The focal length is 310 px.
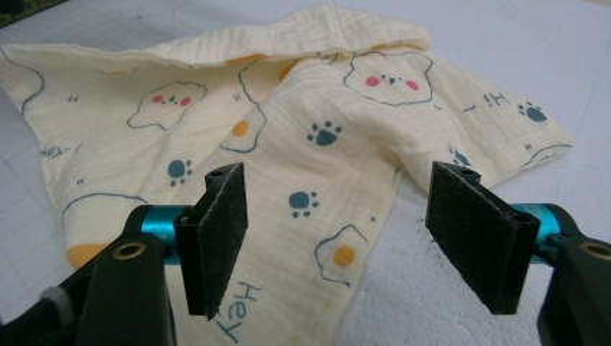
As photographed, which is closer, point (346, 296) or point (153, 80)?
point (346, 296)

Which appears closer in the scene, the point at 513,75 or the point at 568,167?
the point at 568,167

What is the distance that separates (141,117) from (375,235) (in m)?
0.174

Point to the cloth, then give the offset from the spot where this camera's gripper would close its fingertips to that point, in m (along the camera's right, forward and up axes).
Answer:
(288,130), offset (-0.018, 0.061, 0.030)

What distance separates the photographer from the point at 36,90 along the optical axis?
0.794 feet

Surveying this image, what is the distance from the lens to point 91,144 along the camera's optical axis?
0.201m

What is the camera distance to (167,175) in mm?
182

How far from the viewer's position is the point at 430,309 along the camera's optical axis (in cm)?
13.0

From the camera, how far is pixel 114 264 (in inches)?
2.40

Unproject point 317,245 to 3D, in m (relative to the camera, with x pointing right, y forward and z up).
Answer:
(0.006, 0.150, -0.035)

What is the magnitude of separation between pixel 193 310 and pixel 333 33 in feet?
0.641

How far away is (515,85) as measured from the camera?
0.697 feet

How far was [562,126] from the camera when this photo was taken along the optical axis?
0.616 ft

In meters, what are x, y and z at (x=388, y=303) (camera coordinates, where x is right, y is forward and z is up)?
(0.035, 0.132, -0.055)

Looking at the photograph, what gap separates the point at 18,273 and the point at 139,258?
0.140 m

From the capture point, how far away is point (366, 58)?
204mm

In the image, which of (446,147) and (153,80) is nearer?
(446,147)

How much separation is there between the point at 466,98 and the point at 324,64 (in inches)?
3.66
